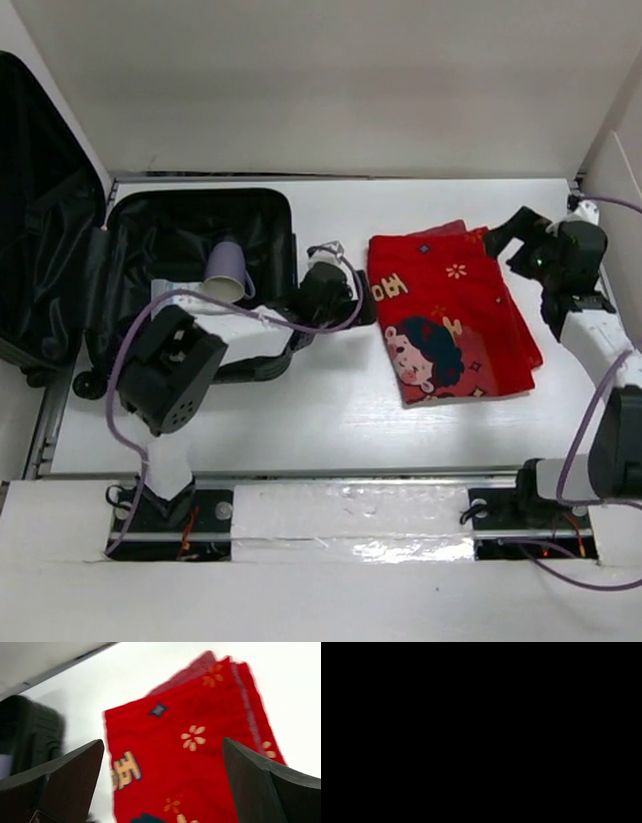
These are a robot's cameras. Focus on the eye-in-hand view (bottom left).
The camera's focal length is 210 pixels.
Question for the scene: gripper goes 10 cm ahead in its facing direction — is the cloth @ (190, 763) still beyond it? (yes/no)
no

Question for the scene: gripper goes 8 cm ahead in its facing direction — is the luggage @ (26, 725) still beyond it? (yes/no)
yes

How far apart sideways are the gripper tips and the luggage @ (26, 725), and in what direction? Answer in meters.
Just about 0.291 m left.

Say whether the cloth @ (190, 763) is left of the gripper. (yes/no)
no

